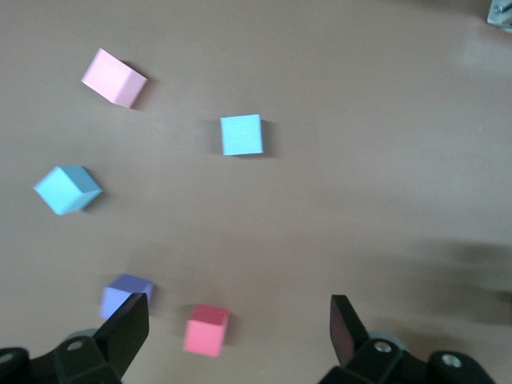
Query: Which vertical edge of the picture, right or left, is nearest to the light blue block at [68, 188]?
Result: left
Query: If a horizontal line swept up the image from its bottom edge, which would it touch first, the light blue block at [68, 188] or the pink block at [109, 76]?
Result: the light blue block
